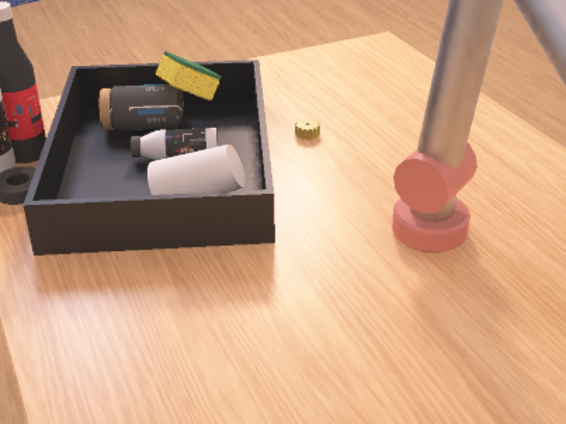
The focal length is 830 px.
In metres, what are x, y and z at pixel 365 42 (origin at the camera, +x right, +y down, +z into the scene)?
(0.159, -0.326, 1.585)

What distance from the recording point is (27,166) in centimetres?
118.1

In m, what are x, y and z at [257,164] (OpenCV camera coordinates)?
(-0.037, -0.069, 1.209)

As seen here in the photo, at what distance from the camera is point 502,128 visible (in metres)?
1.298

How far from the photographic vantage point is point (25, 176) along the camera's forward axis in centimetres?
116.7

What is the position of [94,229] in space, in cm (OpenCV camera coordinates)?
(-23.0, 2.1, 102.5)

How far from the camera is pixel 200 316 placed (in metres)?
0.944

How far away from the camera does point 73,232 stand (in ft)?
3.362

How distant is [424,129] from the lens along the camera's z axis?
38.27 inches

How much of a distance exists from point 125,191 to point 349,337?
411 mm

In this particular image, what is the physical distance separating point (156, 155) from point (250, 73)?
0.244m

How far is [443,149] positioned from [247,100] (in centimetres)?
48.7

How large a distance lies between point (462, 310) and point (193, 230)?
33.9 cm

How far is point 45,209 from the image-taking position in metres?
1.004

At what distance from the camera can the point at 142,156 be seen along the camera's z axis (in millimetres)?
1232

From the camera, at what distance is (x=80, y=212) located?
1.009 m
